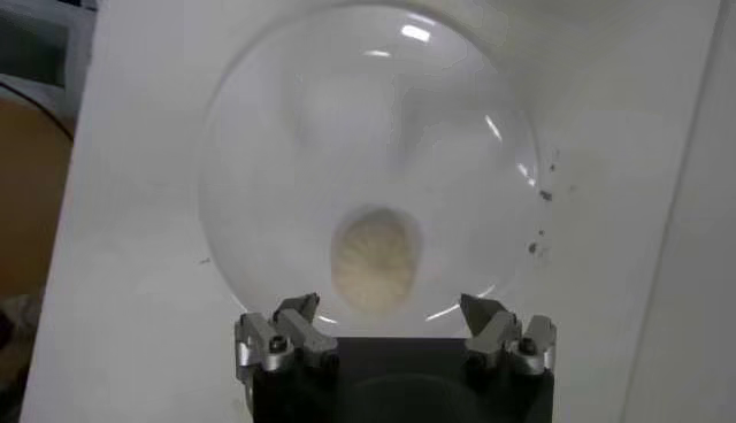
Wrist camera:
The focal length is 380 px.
The baozi at pixel (x=376, y=258) and pixel (x=368, y=112) sit about 13.7 cm from each other.
Pixel (x=237, y=216) and pixel (x=217, y=276) sit about 5.5 cm from each other.
Pixel (x=469, y=36) and pixel (x=211, y=232) sit about 30.5 cm from each other.
Pixel (x=542, y=192) and pixel (x=169, y=367) sit about 40.2 cm from each other.
From the lens, the baozi at pixel (x=376, y=258) is about 36.0 cm away.
